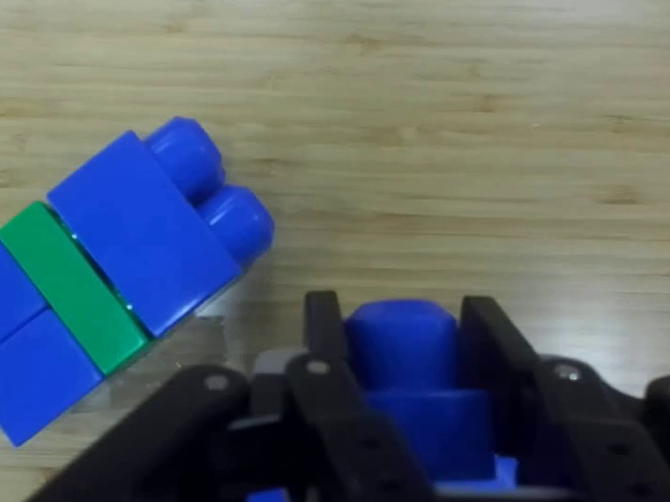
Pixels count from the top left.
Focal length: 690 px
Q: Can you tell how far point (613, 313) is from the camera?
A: ~30.5cm.
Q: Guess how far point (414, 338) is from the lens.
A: ~15.6cm.
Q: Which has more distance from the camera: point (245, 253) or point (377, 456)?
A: Point (245, 253).
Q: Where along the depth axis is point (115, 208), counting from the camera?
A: ~22.6cm.
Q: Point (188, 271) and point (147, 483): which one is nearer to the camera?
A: Point (147, 483).
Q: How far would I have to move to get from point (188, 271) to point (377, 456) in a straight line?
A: ~14.4cm.
